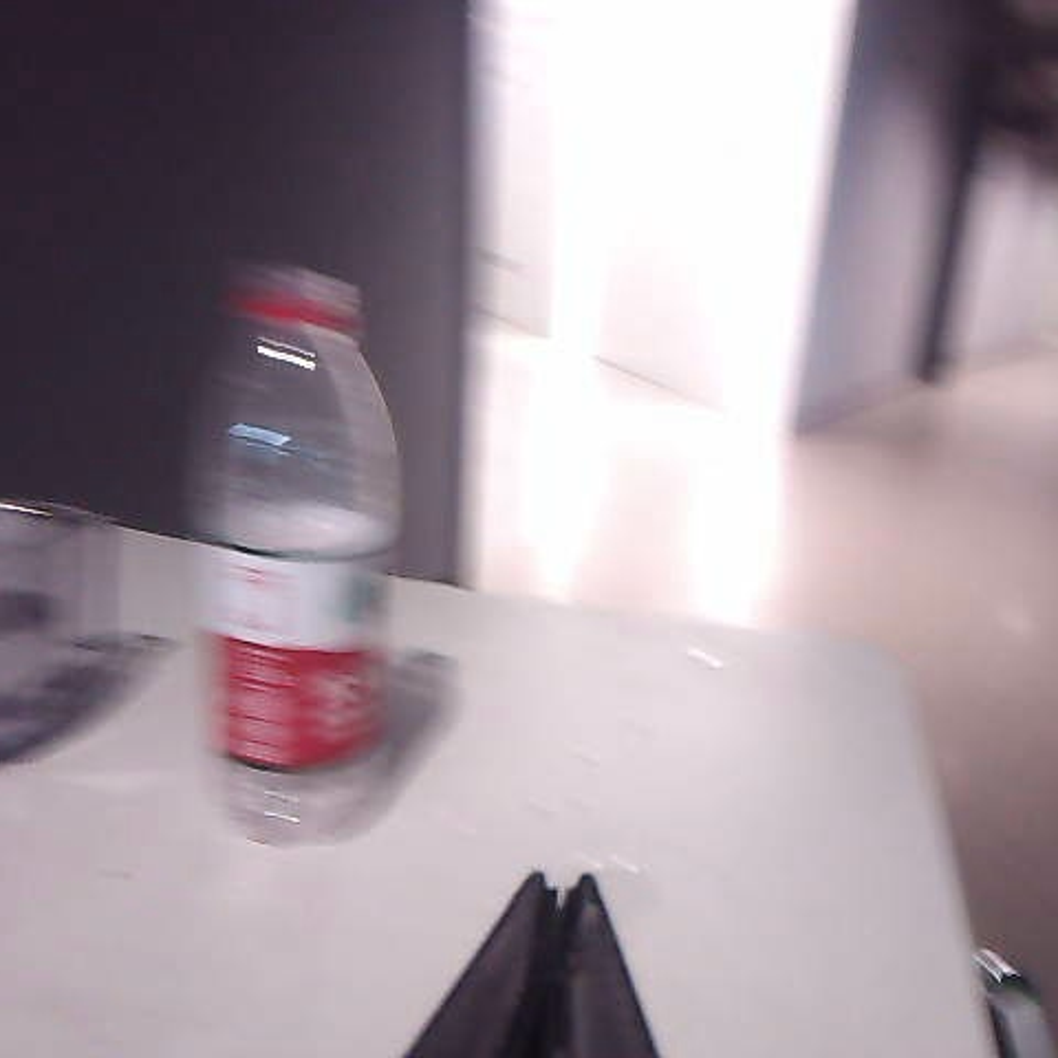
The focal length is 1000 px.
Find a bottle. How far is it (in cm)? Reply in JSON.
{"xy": [296, 450], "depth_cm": 37.1}
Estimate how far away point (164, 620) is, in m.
0.613
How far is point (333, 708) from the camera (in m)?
0.404
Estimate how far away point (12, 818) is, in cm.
41.5
